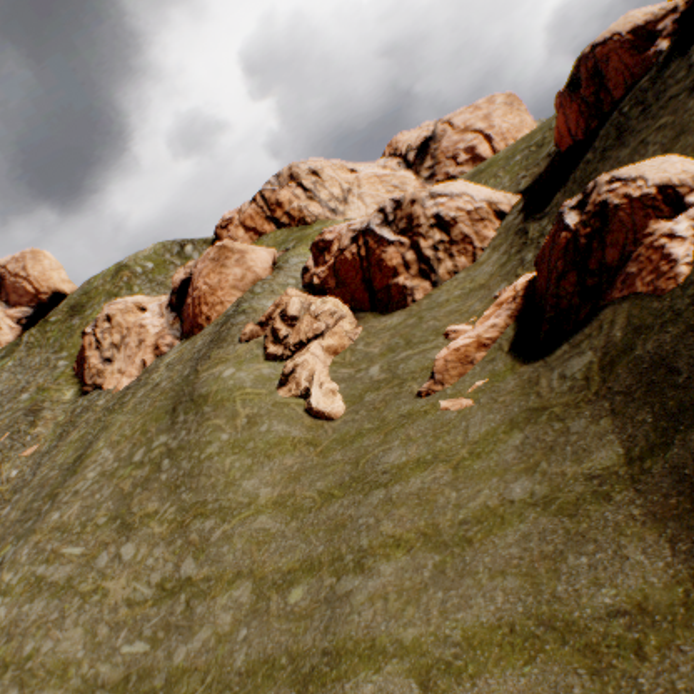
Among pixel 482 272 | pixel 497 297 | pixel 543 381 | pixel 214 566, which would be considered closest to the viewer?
pixel 543 381

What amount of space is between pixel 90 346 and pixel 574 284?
142ft

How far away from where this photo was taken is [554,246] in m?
17.5

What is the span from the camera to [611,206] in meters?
15.7

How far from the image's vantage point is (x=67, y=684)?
614 inches

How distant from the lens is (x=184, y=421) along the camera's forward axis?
85.9ft

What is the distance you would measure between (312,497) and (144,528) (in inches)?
321

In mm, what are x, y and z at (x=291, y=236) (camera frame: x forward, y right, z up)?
(55139, -5908, 11152)

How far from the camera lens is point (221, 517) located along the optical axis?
19192 millimetres

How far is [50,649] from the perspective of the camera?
17.2m

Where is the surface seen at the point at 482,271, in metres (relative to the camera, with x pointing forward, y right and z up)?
(27.26, 6.54, 3.63)

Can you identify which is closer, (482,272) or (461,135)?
(482,272)

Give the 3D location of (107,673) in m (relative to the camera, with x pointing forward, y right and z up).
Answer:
(15.41, -7.52, -10.23)

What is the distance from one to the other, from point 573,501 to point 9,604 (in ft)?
74.3

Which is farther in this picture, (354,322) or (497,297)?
(354,322)

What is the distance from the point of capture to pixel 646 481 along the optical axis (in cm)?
1016

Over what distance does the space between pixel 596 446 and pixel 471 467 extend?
134 inches

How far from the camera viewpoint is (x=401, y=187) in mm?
59437

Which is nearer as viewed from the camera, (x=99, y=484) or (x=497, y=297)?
(x=497, y=297)

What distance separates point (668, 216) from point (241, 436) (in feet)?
55.7

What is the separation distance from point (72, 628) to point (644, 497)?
18.7m

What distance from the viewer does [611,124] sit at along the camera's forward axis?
23.9m

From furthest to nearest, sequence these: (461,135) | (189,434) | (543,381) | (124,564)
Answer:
(461,135) → (189,434) → (124,564) → (543,381)
